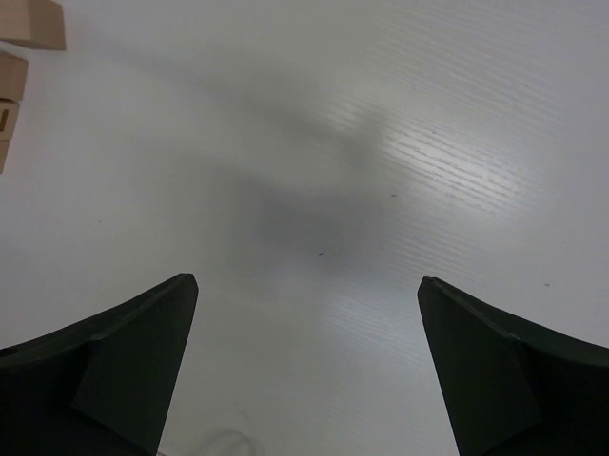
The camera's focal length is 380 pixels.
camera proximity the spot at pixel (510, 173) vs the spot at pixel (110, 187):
the spot at pixel (510, 173)
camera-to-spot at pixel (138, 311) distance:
10.3 centimeters
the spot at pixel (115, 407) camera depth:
8.9 centimeters
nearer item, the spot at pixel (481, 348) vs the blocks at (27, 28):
the spot at pixel (481, 348)
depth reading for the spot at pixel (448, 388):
11.9 centimeters
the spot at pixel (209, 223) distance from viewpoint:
28.4 centimeters
